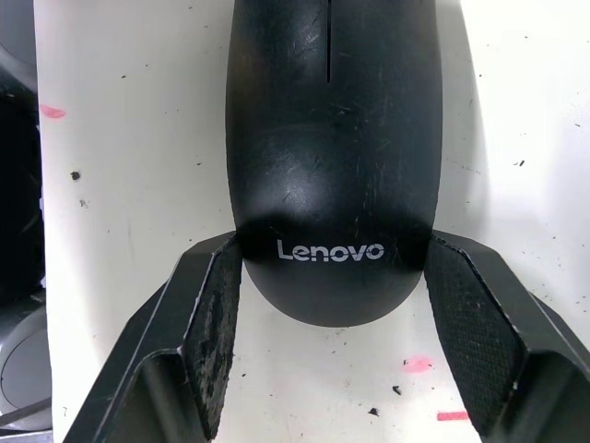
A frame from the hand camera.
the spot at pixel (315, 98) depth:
3.2 in
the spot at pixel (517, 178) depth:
4.5 in
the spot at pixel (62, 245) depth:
5.0 in
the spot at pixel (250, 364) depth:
4.7 in
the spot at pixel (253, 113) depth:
3.4 in
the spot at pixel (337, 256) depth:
3.3 in
